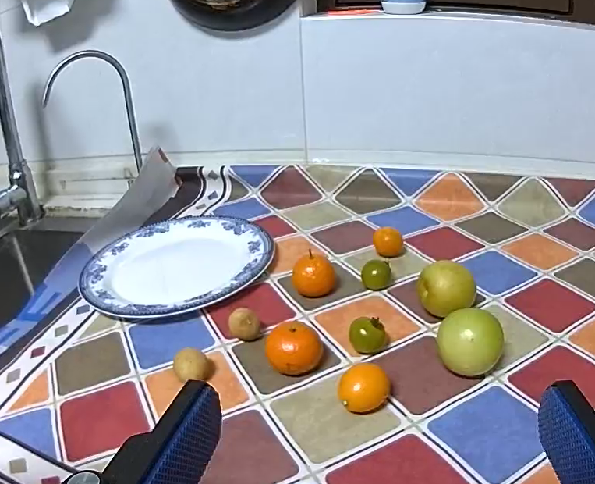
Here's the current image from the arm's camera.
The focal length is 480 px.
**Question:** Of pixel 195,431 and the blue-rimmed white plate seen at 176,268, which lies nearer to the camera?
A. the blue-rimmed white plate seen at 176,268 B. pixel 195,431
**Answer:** B. pixel 195,431

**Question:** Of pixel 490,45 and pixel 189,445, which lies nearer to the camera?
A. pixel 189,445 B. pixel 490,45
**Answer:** A. pixel 189,445

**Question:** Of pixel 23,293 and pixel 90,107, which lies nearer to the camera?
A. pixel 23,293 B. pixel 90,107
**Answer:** A. pixel 23,293

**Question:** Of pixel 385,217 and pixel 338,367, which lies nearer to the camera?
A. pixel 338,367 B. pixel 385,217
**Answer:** A. pixel 338,367

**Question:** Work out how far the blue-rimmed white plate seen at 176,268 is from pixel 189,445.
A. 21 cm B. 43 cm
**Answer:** B. 43 cm

